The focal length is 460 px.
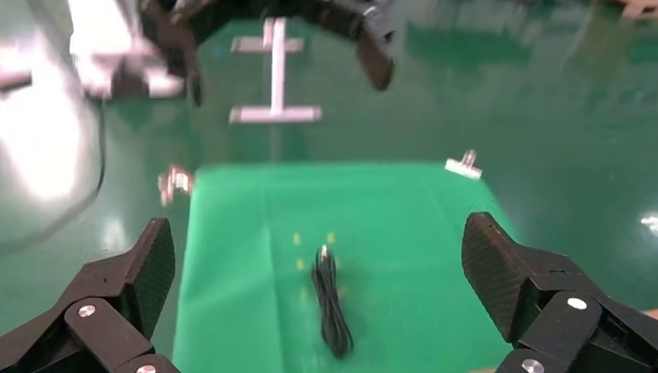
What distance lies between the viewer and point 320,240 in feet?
2.293

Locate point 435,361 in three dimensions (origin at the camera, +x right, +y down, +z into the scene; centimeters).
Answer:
(12.8, 21.3, 56.3)

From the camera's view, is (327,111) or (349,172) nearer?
(349,172)

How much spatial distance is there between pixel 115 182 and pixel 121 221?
0.109 meters

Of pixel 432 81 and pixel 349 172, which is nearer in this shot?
pixel 349 172

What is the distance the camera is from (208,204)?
73.2 centimetres

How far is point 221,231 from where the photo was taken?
0.686 metres

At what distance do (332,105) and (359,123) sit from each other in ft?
0.310

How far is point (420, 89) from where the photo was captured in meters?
1.224

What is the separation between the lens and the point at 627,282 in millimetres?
764

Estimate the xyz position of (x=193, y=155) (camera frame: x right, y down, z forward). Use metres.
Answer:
(-0.270, -0.061, 0.898)

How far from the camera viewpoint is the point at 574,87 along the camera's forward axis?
4.352 feet

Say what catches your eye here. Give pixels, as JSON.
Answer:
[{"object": "data cable", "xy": [331, 311]}]

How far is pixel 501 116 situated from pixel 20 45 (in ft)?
4.175

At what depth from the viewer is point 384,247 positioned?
70.4 centimetres

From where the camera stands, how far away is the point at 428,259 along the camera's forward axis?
0.696 meters

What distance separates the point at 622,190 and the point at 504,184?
0.784ft
